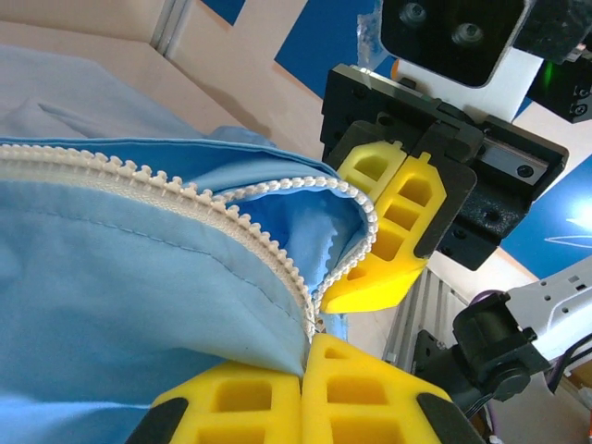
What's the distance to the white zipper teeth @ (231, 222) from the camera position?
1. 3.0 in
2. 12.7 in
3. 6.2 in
1. 3.0 in
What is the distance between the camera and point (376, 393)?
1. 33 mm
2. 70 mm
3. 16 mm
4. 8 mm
2. 70 mm
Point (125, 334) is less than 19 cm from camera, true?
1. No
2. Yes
2. Yes
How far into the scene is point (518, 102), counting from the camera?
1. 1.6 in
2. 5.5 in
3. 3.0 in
2. 5.5 in
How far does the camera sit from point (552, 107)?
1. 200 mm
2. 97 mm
1. 200 mm
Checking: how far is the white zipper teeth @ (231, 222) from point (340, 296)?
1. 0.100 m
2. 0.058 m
2. 0.058 m
